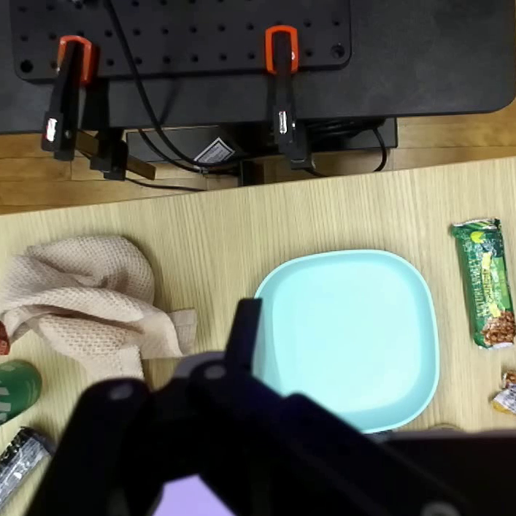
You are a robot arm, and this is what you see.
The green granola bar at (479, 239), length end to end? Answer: 0.130 m
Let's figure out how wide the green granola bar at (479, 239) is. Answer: 0.043 m
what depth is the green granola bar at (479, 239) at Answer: 0.531 m
